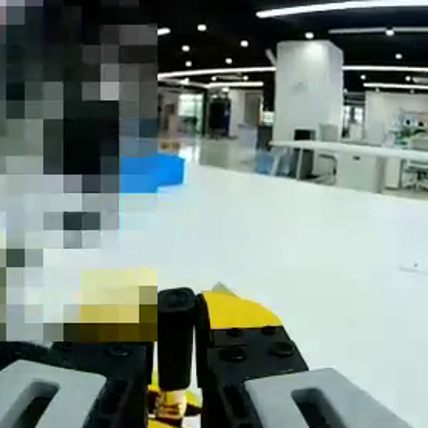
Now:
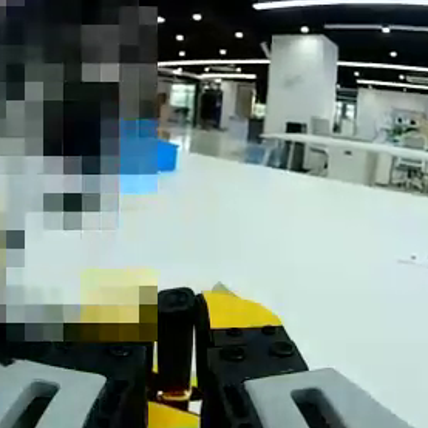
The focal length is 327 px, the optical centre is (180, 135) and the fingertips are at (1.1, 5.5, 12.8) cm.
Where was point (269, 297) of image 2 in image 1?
[269, 297]
